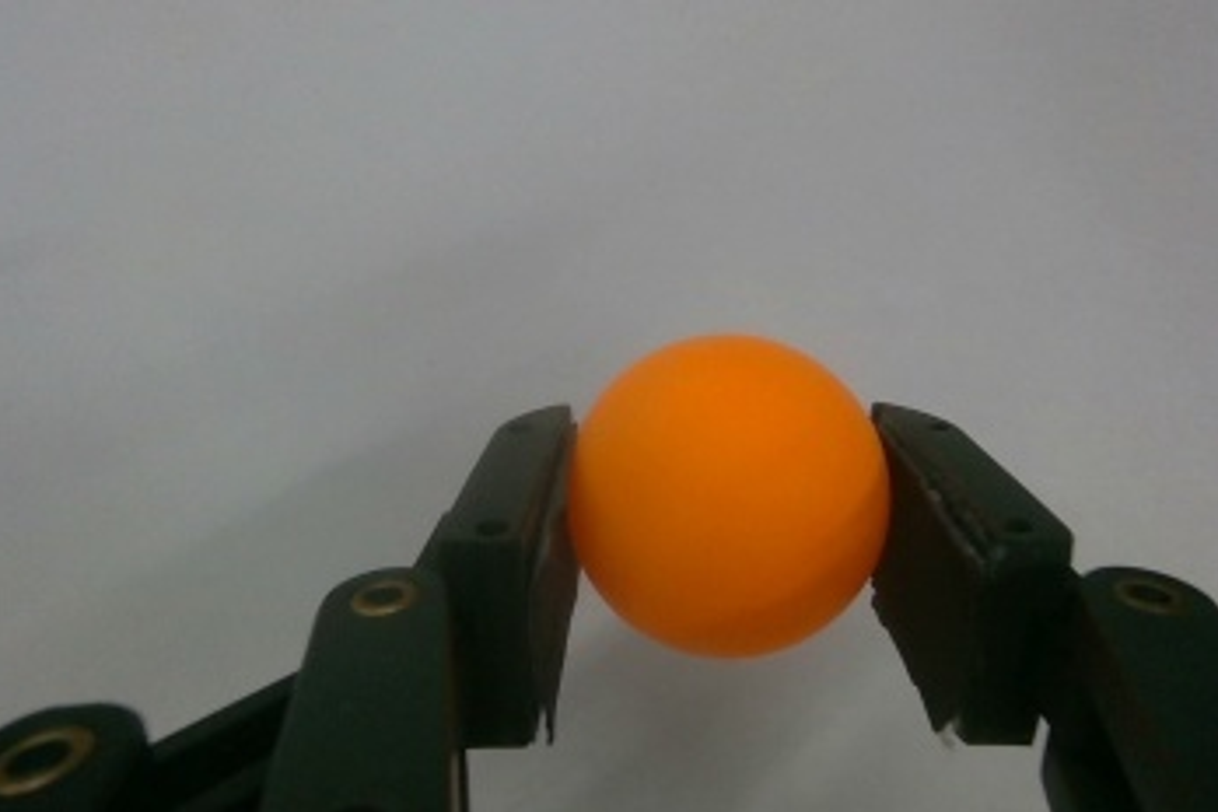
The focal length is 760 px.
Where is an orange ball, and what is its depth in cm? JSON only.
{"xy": [726, 509], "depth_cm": 7.2}
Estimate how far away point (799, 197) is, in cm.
21.6
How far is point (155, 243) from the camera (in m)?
0.179
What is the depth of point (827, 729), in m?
0.144
